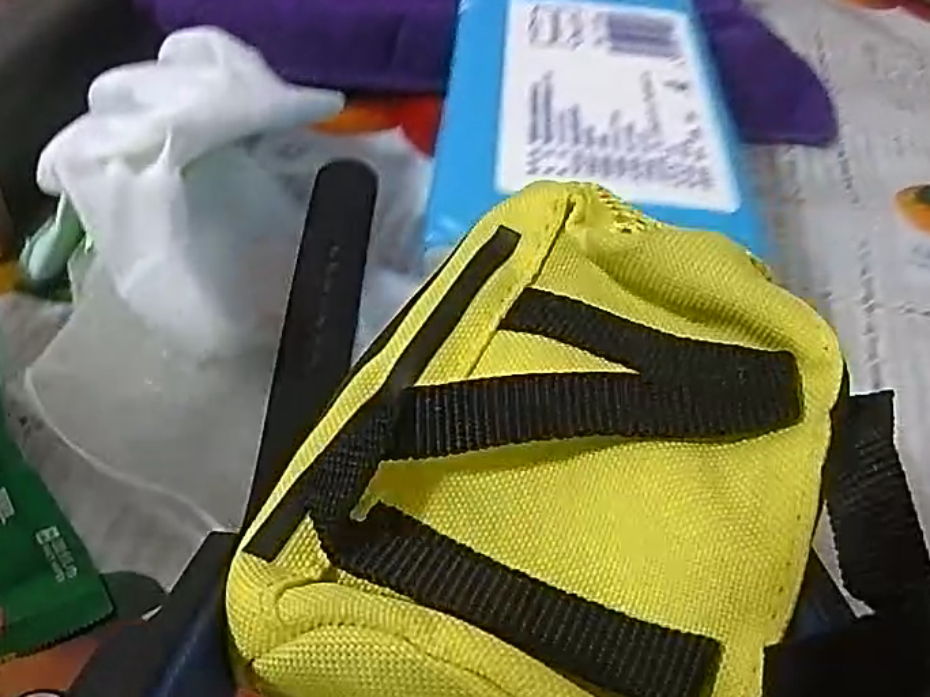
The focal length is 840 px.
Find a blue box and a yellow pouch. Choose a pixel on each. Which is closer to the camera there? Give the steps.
Blue box: pixel (592, 82), depth ~ 24.8 cm
Yellow pouch: pixel (524, 573), depth ~ 9.3 cm
Compare the depths: 9.3 < 24.8
Closer to the camera: yellow pouch
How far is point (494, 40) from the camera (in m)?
0.265
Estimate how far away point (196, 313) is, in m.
0.203
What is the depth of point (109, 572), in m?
0.192
